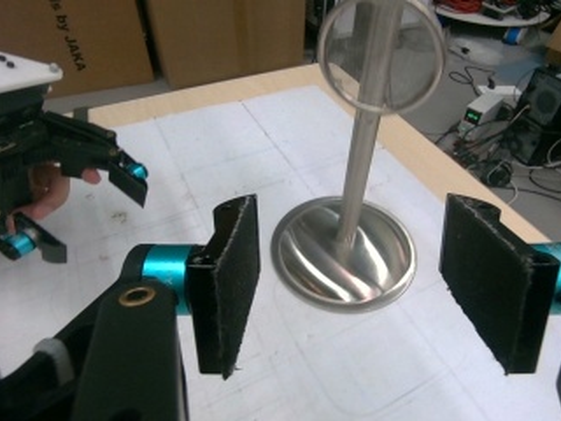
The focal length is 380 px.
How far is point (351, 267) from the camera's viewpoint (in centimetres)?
35.9

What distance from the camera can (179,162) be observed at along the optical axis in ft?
1.60

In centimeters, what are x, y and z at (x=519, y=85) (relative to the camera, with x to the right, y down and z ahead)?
(131.8, -69.1, 198.6)

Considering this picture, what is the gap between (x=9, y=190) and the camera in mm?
287

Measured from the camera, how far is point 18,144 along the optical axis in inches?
11.81

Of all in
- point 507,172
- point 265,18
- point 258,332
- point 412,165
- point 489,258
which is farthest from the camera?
point 265,18

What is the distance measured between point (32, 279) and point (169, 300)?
374 millimetres

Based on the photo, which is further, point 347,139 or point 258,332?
point 347,139

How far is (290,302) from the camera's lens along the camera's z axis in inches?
13.59

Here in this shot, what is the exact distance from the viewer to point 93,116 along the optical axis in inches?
23.38

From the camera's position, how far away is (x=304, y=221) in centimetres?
40.9

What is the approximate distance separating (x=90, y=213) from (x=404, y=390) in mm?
359

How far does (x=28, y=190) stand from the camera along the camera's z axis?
0.33 m

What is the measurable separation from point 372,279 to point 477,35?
2.79 metres

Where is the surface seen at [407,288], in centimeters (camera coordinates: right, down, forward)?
(12.1, 7.4, 35.2)

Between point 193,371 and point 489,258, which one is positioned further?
point 193,371

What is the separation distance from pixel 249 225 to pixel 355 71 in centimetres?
16.3

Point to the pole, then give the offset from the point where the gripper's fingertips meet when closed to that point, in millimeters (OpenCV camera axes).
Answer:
(379, 53), offset (37, -94, 97)
